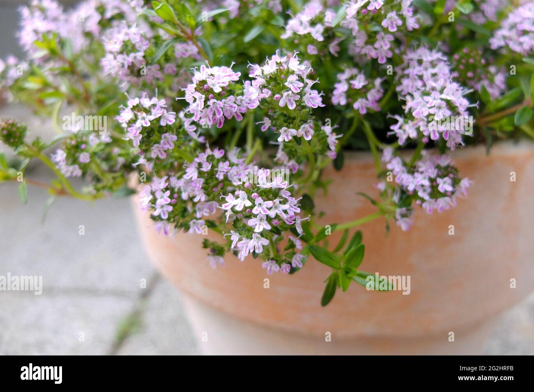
Depth-wise, of the green leaf at (364, 281) and the green stem at (60, 176), the nearer is the green leaf.
A straight line from the green stem at (60, 176) to the green leaf at (364, 281) would be one hundred thirteen millimetres long.
The range from the camera to the purple-pink flower cluster at (431, 99) is two hundred twenty-nine millimetres.
By my estimate, the spot at pixel (348, 56) is two hundred seventy millimetres from the camera.
The spot at pixel (371, 298) appears at a camera distance of two hundred eighty millimetres.
The spot at pixel (323, 26) lies at roughly two hundred forty-six millimetres from the camera.
